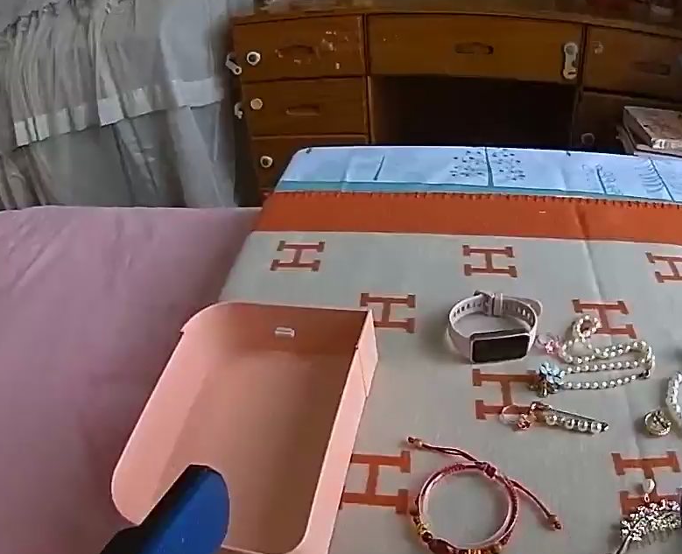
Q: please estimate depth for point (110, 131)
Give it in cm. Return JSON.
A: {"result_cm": 136.4}
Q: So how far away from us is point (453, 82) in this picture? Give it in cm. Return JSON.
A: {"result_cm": 127.1}
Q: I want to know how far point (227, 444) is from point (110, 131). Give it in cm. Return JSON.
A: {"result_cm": 127.4}
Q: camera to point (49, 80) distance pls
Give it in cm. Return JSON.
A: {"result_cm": 130.4}
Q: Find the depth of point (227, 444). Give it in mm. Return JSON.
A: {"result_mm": 346}
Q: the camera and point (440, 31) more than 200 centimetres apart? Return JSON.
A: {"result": false}
